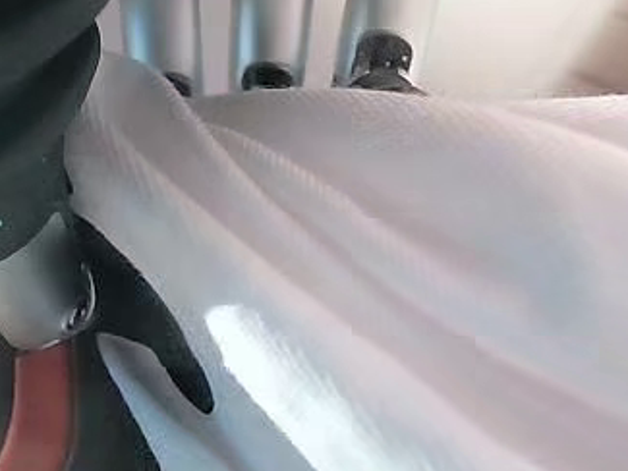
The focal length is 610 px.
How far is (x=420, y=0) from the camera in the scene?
0.12 meters

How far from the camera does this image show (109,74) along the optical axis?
9.7 centimetres

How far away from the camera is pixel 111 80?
0.10m

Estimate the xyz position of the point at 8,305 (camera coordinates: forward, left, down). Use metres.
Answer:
(0.083, 0.044, 0.011)

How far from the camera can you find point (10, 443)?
0.09 m

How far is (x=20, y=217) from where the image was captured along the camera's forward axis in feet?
0.23

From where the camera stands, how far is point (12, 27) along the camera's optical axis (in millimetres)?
54

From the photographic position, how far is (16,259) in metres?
0.08

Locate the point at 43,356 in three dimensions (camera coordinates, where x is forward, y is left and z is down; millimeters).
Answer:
(95, 44, 20)

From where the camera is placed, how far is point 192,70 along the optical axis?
14.5cm

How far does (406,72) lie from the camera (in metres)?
0.14

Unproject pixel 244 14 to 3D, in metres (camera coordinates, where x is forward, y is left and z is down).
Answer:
(0.134, 0.015, -0.049)
